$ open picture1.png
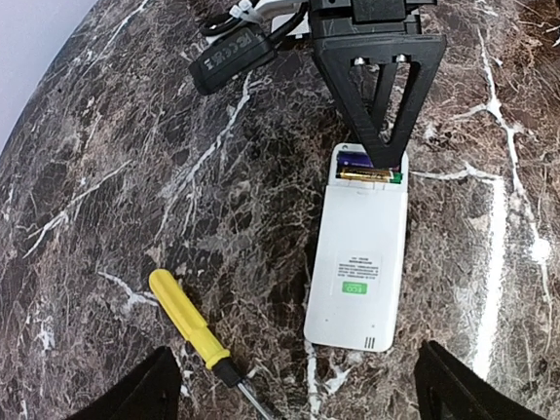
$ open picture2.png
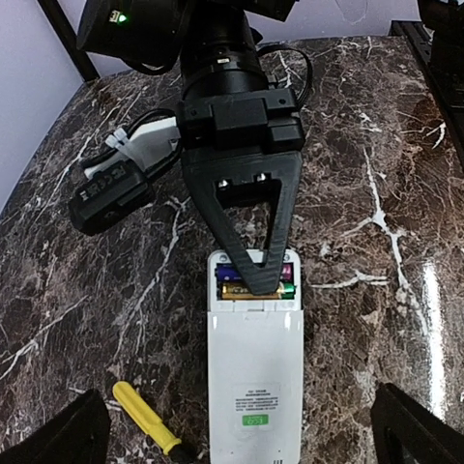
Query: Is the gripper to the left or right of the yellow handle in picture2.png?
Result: right
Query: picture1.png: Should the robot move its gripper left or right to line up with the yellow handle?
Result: left
